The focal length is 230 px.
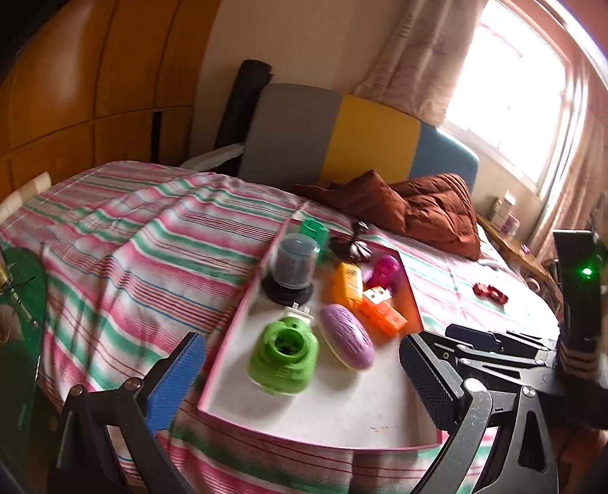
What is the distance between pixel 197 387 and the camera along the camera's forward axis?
15.2cm

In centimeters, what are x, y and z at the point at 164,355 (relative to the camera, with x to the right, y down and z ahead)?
(-12.0, 7.9, 16.8)

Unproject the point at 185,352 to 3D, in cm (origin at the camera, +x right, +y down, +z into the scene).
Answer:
(-5.1, 3.8, 8.8)

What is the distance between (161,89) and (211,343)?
1.259 meters

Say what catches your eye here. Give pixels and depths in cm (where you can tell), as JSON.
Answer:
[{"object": "dark jar", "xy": [291, 266], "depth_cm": 23.4}, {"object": "green glass side table", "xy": [23, 289]}, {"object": "pink-rimmed white tray", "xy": [327, 410], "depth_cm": 16.7}]

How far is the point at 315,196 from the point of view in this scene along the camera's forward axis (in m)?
0.514

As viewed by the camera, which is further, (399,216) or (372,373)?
(399,216)

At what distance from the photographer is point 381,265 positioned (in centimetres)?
30.2

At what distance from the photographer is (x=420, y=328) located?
232mm

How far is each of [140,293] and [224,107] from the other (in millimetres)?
1346

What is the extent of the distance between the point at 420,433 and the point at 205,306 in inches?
9.89

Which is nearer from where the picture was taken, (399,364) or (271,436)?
(271,436)

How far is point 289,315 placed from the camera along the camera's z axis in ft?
0.681

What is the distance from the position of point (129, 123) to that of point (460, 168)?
60.99 inches

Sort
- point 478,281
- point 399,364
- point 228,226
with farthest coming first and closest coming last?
point 478,281 > point 228,226 > point 399,364

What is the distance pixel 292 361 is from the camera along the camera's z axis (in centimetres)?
15.9

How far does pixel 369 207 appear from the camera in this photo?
0.471m

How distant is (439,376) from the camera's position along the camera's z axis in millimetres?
71
